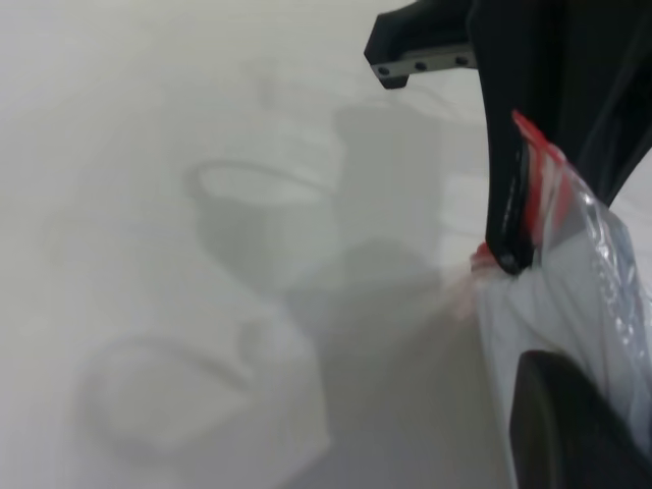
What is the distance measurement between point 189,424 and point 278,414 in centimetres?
3.2

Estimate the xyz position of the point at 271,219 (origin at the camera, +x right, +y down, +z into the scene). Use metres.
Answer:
(-0.029, -0.016, 0.298)

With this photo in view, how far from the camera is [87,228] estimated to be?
26.0 cm

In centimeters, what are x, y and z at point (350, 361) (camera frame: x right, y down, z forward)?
(0.7, 4.5, 25.5)

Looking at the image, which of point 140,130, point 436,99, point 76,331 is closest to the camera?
point 76,331

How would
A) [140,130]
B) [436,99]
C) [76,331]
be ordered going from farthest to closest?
[436,99]
[140,130]
[76,331]

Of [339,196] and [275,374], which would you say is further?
[339,196]

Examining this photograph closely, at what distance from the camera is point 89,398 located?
209 mm

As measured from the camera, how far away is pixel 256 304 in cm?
26.0

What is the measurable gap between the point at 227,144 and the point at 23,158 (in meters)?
0.096

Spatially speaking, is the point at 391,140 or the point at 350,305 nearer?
the point at 350,305

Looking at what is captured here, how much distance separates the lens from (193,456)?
0.677 feet

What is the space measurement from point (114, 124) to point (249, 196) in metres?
0.076

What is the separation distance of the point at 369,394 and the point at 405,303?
0.056 metres

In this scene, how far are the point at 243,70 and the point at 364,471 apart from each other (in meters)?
0.252

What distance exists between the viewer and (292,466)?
0.216 m

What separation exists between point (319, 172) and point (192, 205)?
0.254 feet

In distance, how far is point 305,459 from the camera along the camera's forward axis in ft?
0.718

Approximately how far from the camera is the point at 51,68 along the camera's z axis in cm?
32.5

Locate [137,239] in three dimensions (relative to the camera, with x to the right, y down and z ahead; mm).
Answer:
(-82, -5, 264)

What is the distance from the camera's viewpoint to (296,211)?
12.13 inches

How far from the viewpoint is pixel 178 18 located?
0.396 m

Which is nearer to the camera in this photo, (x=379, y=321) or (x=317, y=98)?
(x=379, y=321)
